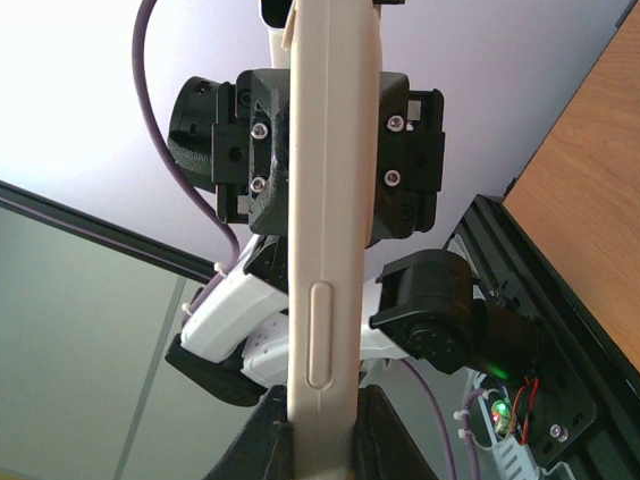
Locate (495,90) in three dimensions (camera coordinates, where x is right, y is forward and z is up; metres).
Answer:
(0.233, 0.593, 0.199)

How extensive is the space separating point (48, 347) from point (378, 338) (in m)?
0.913

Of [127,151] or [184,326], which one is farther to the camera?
[127,151]

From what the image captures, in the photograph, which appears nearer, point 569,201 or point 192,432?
point 569,201

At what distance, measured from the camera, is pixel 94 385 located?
1.037 metres

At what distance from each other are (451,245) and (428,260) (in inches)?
12.41

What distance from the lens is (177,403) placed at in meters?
1.051

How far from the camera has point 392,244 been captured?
28.04 inches

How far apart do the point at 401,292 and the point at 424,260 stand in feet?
0.112

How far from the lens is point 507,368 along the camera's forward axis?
37.2cm

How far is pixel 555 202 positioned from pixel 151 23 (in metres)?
0.532

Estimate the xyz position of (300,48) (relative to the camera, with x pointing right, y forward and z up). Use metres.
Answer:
(-0.003, 0.068, 0.029)

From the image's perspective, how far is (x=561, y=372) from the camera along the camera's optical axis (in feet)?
1.135

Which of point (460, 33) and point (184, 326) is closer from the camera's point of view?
point (184, 326)

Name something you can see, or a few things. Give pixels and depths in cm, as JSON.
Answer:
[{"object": "case", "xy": [325, 207], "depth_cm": 7.0}]

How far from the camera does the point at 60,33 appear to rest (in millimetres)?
581

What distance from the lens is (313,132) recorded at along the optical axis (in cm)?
6.9

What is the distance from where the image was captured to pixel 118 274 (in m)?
0.873
